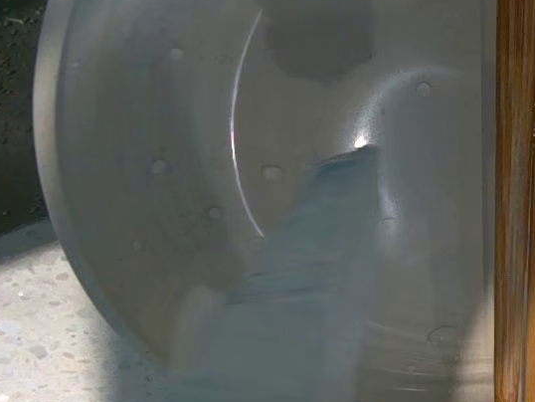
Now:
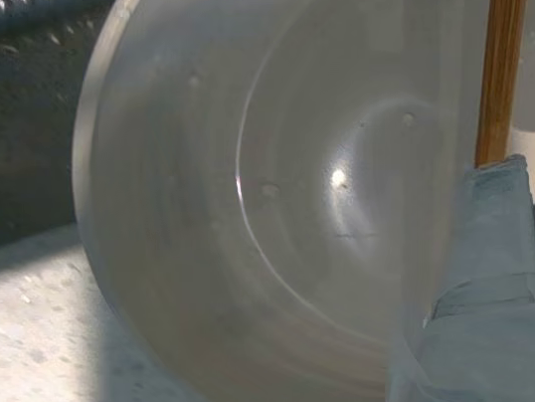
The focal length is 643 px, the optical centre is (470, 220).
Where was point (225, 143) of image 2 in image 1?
[217, 122]
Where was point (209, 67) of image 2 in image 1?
[191, 35]
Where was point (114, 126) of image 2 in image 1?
[82, 108]
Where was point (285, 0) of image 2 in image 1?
out of view
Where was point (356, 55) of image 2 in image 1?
[361, 16]
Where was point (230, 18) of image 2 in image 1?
out of view
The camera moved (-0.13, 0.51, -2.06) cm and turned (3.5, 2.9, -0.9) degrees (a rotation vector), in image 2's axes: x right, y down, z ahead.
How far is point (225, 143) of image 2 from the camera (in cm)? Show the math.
In image 1: (217, 122)
Lens distortion: small
Without the rotation = (217, 122) rotated by (-3.5, -2.9, 0.9) degrees = (182, 156)
Parallax in x = 182 - 225 = -43 px
Pixels from centre = 182 - 470 = -288 px
Depth = (focal length * move right - pixels from centre * move ahead) / parallax = (643 * (-0.13) - (-288) * (-2.06)) / (-43) = (-83.59 - 593.28) / (-43) = -676.87 / (-43) = 15.7 cm
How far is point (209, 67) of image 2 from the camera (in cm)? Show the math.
In image 1: (191, 35)
Lens distortion: small
Without the rotation = (191, 35) rotated by (-3.5, -2.9, 0.9) degrees = (159, 68)
Parallax in x = 159 - 209 = -50 px
Pixels from centre = 159 - 470 = -311 px
Depth = (focal length * move right - pixels from centre * move ahead) / parallax = (643 * (-0.13) - (-311) * (-2.06)) / (-50) = (-83.59 - 640.66) / (-50) = -724.25 / (-50) = 14.5 cm
